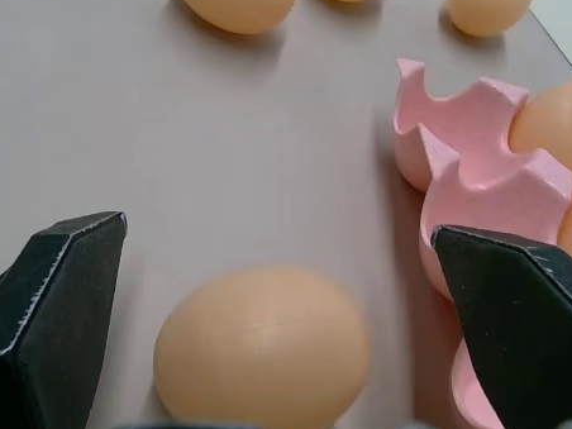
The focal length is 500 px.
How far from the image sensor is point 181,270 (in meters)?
0.134

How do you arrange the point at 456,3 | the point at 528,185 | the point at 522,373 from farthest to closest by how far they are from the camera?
1. the point at 456,3
2. the point at 528,185
3. the point at 522,373

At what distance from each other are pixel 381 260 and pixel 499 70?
0.154m

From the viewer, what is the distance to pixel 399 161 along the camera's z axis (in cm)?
17.9

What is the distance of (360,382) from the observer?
0.374ft

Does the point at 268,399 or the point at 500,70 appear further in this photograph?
the point at 500,70

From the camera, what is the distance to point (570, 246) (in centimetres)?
15.8

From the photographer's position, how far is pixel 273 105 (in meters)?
0.187

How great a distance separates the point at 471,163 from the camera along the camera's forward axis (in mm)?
185

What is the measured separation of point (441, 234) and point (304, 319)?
0.111 feet

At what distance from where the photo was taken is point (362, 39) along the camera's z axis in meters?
0.235

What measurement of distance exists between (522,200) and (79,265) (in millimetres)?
141

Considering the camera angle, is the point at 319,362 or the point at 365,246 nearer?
the point at 319,362

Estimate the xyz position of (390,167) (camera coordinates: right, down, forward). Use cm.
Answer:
(4.0, -1.8, 19.4)

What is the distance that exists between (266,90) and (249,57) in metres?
0.018

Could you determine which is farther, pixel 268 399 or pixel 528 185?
pixel 528 185

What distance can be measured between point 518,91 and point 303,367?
14.7 centimetres

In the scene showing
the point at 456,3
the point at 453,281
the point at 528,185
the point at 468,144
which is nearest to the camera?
the point at 453,281

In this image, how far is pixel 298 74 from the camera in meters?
0.203

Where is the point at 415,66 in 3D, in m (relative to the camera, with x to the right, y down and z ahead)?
(0.046, -0.053, 0.180)

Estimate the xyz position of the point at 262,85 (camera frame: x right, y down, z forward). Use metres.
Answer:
(-0.009, -0.050, 0.191)

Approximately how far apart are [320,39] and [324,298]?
0.472ft

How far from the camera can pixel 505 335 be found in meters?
0.080
